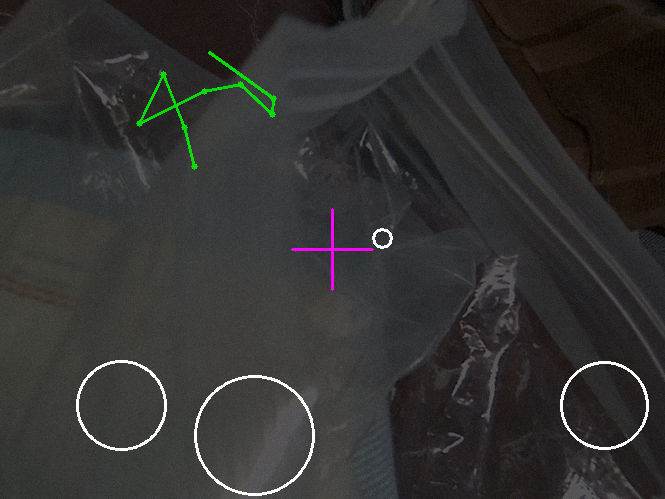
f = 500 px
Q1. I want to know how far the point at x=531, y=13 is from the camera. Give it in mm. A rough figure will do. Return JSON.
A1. {"answer_mm": 434}

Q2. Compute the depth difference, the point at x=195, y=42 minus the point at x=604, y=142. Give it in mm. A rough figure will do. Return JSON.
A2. {"answer_mm": -59}

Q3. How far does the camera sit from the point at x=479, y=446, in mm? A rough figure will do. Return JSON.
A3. {"answer_mm": 290}

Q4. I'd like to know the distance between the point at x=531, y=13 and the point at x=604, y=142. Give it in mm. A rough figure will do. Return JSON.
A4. {"answer_mm": 113}

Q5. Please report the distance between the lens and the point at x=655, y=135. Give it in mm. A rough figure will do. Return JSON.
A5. {"answer_mm": 416}

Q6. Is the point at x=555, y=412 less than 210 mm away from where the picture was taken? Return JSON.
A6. {"answer": false}

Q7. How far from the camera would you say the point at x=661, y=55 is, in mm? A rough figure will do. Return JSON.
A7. {"answer_mm": 417}

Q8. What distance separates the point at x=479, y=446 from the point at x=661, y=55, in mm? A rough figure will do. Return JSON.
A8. {"answer_mm": 292}

